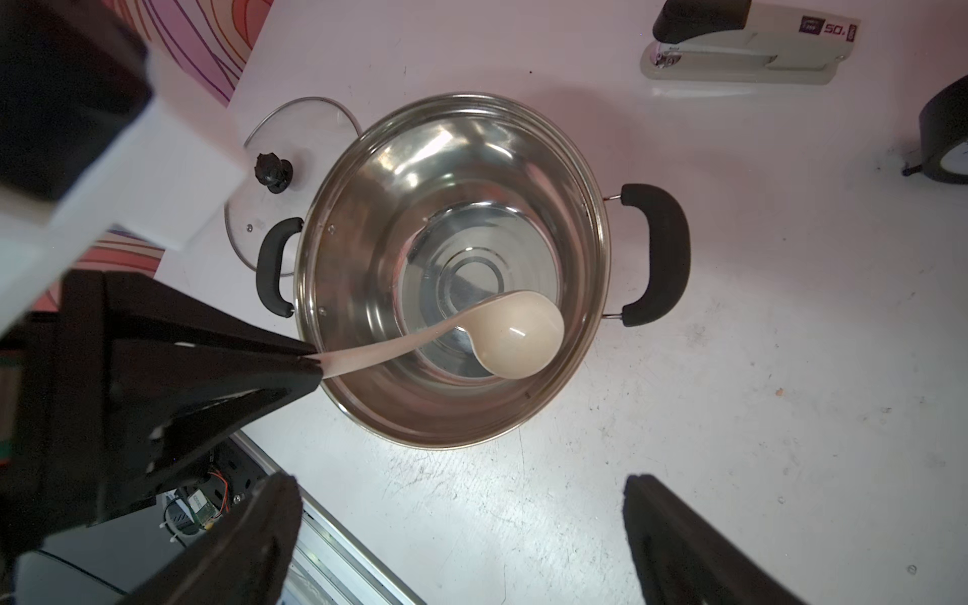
Lateral offset direction of the pot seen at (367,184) relative to the TCP: left or right? Left
how far should the hand go to the side and up or down to be in front of the stapler
I need it in cm. 23.7cm right, 14.0cm up
Along the line the hand is pointing, how far ahead of the fingertips does the stapler lie, in cm? 28.7cm
gripper pushed 12cm where it points... still short of the pot? Answer yes or no. Yes
